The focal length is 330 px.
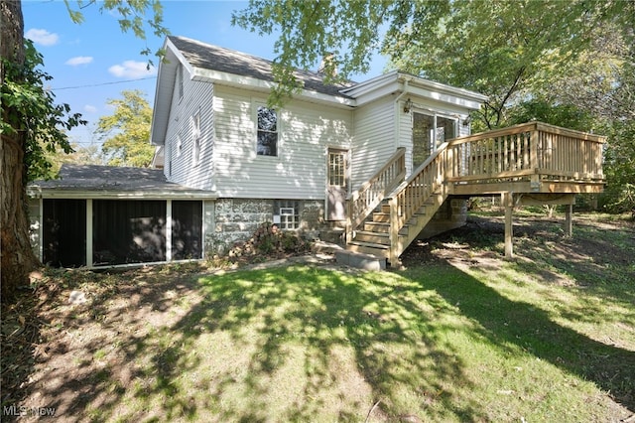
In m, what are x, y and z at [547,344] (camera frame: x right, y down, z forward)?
(2.65, 1.53, 3.79)

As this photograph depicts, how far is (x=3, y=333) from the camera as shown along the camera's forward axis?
3.66 m

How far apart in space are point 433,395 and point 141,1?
5648 mm

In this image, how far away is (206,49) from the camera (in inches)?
408

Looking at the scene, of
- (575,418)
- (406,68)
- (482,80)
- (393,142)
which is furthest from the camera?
(406,68)

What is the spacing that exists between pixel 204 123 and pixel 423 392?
842 cm

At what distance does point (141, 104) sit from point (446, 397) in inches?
1299

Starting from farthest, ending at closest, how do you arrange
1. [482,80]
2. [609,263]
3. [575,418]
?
[482,80] → [609,263] → [575,418]

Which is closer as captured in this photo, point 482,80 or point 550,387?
point 550,387

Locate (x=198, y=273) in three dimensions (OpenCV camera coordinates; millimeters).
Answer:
(-2427, 1269, 6727)

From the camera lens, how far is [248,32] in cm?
805

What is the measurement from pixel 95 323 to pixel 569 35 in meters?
9.57

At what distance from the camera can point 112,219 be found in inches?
297

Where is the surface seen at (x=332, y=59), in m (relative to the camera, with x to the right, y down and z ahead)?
(0.38, -3.81, 8.21)

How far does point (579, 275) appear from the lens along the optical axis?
613cm

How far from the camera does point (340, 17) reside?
24.1ft

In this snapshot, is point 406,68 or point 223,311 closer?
point 223,311

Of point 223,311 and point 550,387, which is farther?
point 223,311

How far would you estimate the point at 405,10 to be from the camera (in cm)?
808

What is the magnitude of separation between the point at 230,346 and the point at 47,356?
6.36 feet

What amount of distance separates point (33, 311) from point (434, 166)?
7453mm

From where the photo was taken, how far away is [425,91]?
29.7 ft

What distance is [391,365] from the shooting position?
3.45 metres
